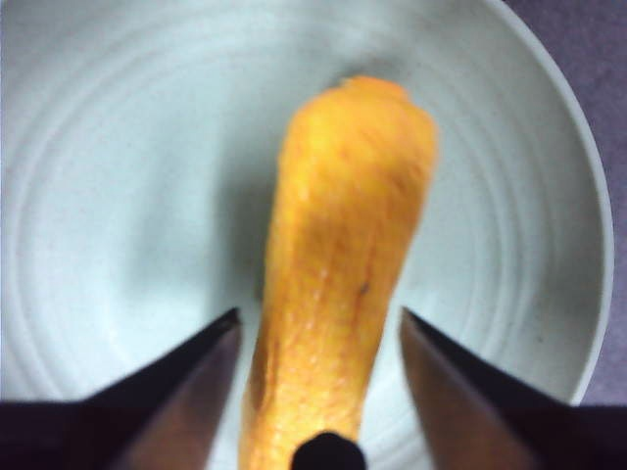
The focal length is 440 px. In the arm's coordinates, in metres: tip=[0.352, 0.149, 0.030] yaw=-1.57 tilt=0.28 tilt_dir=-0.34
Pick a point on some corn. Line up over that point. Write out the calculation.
Corn: at (343, 275)
Spot straight below the gripper: (320, 318)
Offset right in the picture ≈ 0.003 m
Offset up in the picture ≈ 0.018 m
Picture right, in the arm's axes = (cos(yaw), sin(yaw)) = (cos(-1.57), sin(-1.57)) = (0.001, -1.000)
Picture up, in the arm's axes = (-sin(yaw), cos(yaw)) = (1.000, 0.001)
Move = offset right × picture right + offset up × picture up = 0.003 × (0.001, -1.000) + 0.018 × (1.000, 0.001) = (0.018, -0.003) m
Goal = tip + move = (0.352, 0.149) + (0.018, -0.003) = (0.370, 0.146) m
Distance to move = √(0.018² + (-0.003)²) = 0.018 m
Lined up before moving (within 0.02 m)? 0.018 < 0.02, so yes
